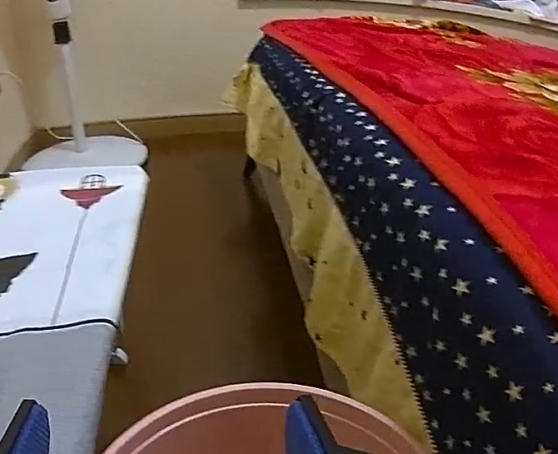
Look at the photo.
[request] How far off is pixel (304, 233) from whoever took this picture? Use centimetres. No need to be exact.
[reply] 66
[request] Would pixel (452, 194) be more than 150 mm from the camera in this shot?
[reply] Yes.
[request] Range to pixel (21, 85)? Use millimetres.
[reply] 1464
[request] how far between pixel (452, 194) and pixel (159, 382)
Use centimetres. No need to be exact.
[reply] 63
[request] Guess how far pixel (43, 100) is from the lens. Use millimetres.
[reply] 1534
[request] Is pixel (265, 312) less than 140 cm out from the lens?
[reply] Yes.
